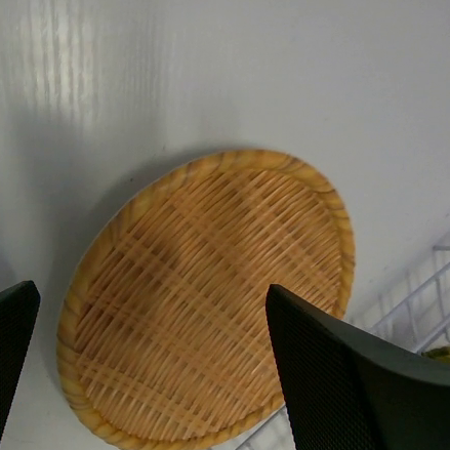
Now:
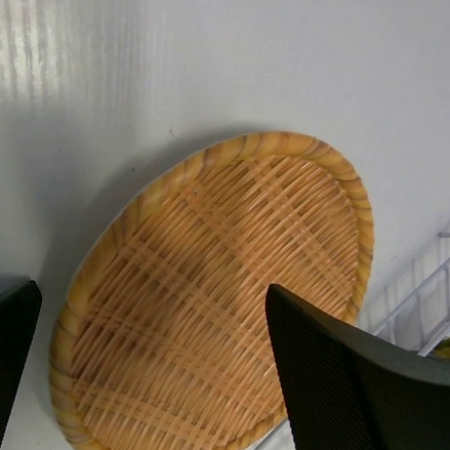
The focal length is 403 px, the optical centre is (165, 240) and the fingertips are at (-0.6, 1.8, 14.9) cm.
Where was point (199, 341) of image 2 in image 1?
[191, 332]
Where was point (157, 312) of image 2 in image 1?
[151, 302]
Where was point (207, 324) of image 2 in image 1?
[199, 317]
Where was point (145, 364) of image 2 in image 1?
[141, 348]
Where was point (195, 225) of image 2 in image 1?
[183, 227]
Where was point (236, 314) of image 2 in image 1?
[226, 310]
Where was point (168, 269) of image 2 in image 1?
[160, 265]
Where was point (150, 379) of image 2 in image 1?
[146, 362]
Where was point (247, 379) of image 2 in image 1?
[238, 372]
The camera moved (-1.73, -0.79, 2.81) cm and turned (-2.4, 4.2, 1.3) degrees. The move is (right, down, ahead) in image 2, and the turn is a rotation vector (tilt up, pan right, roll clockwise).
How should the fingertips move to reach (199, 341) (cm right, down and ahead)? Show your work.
Same point in image 1: (191, 332)
Lens distortion: small
Without the rotation = (191, 332) rotated by (2.4, -4.2, -1.3) degrees = (163, 314)
Shift in x = 163 - 199 = -36 px
Pixels from centre = 163 - 165 = -2 px
Depth = (focal length * move right - pixels from centre * move ahead) / shift = (403 * (-1.73) - (-2) * 2.81) / (-36) = (-697.19 - (-5.62)) / (-36) = -691.57 / (-36) = 19.2 cm
Right of the camera = (x - centre x) * depth / focal length = (199 - 165) * 19.2 / 403 = 1.6 cm
Down from the camera = (y - centre y) * depth / focal length = (341 - 240) * 19.2 / 403 = 4.8 cm
From the fingertips = (right, down, depth) - fingertips = (1.6, 4.8, 19.2) - (-0.6, 1.8, 14.9) = (2.2, 3.0, 4.3) cm
Would the fingertips close on that exact spot? no
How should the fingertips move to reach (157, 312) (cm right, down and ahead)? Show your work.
Same point in image 1: (151, 302)
Lens distortion: small
Without the rotation = (151, 302) rotated by (2.4, -4.2, -1.3) degrees = (123, 286)
Shift in x = 123 - 157 = -34 px
Pixels from centre = 123 - 165 = -42 px
Depth = (focal length * move right - pixels from centre * move ahead) / shift = (403 * (-1.73) - (-42) * 2.81) / (-34) = (-697.19 - (-118.02)) / (-34) = -579.17 / (-34) = 17.0 cm
Right of the camera = (x - centre x) * depth / focal length = (157 - 165) * 17.0 / 403 = -0.3 cm
Down from the camera = (y - centre y) * depth / focal length = (312 - 240) * 17.0 / 403 = 3.0 cm
From the fingertips = (right, down, depth) - fingertips = (-0.3, 3.0, 17.0) - (-0.6, 1.8, 14.9) = (0.3, 1.2, 2.1) cm
Would the fingertips close on that exact spot? no
